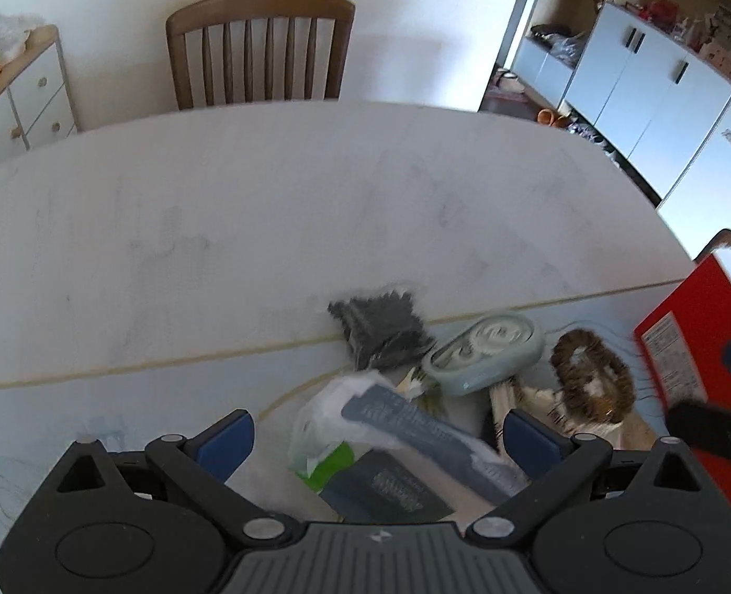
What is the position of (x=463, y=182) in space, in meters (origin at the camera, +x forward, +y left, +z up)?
(0.345, -0.089, 0.106)

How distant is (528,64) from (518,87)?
21.5 cm

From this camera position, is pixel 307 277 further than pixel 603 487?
Yes

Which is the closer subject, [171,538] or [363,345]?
[171,538]

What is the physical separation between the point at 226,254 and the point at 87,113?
0.99 m

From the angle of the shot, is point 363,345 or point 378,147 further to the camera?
point 378,147

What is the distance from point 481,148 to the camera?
0.39m

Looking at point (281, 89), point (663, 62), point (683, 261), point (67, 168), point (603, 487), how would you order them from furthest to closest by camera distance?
point (663, 62) → point (281, 89) → point (683, 261) → point (67, 168) → point (603, 487)

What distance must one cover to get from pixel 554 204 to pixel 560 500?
0.36m

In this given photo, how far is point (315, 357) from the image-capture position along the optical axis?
22.5 cm

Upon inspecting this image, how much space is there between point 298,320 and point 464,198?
187mm

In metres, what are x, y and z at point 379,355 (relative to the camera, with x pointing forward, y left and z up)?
(0.213, -0.008, -0.032)

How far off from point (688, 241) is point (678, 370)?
6.121 ft

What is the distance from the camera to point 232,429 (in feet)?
0.37

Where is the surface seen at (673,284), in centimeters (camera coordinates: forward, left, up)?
(32.6, -32.9, 1.9)

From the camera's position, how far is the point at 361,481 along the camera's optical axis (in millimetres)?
133

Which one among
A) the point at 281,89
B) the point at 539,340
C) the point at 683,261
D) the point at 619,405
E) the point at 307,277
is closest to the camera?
the point at 619,405

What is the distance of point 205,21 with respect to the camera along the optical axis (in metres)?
0.67

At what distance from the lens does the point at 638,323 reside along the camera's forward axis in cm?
28.1

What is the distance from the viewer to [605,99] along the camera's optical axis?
175.4 cm

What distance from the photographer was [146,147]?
0.32 metres

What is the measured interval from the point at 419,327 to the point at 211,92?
3.020 feet

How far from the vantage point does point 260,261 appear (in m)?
0.26
